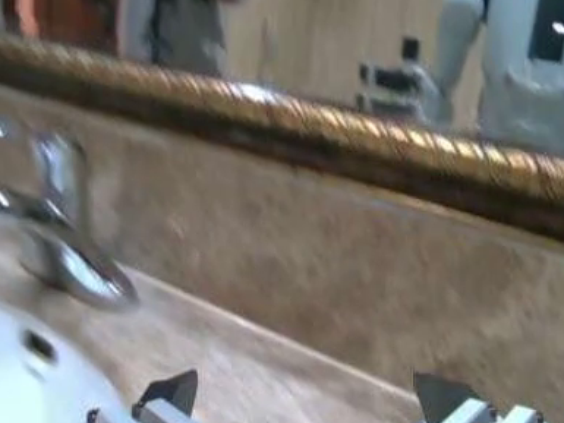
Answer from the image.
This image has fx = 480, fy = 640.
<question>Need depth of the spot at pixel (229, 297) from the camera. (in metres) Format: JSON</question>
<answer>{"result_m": 0.497}</answer>
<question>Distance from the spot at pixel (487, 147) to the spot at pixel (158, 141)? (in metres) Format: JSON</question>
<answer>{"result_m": 0.330}</answer>
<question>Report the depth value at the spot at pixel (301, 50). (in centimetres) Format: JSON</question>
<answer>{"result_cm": 276.8}</answer>
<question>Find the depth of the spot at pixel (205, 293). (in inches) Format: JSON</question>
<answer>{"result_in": 20.1}</answer>
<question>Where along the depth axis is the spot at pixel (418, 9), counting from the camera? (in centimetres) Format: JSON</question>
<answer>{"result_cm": 270.4}</answer>
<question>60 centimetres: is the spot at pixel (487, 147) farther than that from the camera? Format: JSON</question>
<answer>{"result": false}</answer>
